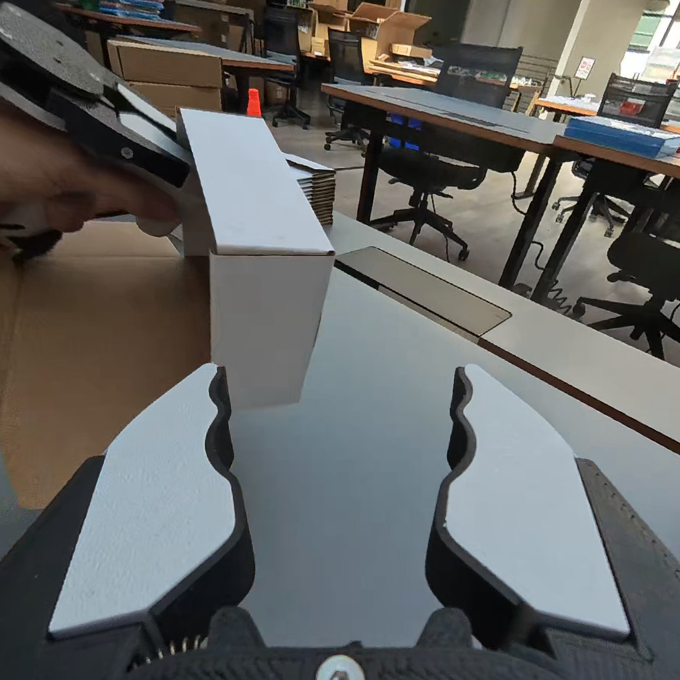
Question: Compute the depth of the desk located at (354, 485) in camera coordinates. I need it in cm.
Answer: approximately 30.3 cm

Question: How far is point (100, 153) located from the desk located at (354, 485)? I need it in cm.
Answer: approximately 26.1 cm

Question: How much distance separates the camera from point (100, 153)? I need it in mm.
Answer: approximately 248 mm

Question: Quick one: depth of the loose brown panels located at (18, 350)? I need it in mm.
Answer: approximately 241 mm

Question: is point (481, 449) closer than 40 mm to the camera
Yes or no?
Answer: no

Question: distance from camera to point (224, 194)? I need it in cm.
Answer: approximately 20.2 cm

